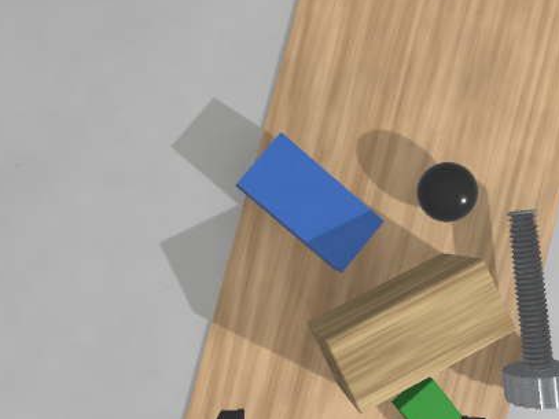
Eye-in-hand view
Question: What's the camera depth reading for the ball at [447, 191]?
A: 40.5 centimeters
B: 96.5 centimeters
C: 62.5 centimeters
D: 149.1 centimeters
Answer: A

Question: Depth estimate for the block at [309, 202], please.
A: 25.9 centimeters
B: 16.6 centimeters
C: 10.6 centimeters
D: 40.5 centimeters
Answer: D

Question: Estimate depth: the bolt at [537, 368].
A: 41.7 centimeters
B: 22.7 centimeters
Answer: A

